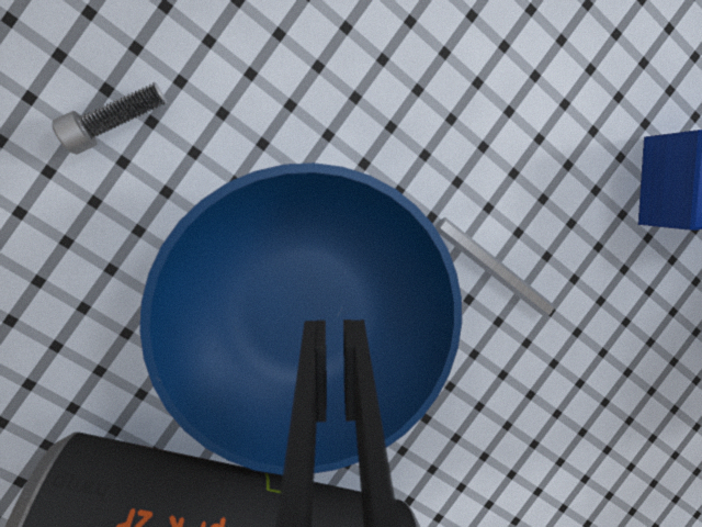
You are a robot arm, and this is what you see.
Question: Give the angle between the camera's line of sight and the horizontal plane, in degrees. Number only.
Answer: 76

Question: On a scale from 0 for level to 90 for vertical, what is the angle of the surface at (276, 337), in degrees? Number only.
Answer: 0

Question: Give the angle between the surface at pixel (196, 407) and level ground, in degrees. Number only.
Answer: 62

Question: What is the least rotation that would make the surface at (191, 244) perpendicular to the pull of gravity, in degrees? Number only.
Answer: 59

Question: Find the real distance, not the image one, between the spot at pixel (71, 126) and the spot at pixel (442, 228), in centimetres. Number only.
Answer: 13.3

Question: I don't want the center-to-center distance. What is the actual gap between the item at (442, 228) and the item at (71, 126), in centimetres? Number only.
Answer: 10.8

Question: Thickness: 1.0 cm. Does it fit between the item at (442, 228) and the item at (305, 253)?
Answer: yes

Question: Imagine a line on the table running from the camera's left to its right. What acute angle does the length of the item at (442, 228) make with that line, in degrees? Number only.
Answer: 37

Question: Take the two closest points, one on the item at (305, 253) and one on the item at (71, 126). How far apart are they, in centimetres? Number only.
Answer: 4.0

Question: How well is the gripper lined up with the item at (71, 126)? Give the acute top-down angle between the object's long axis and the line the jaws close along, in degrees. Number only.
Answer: 26

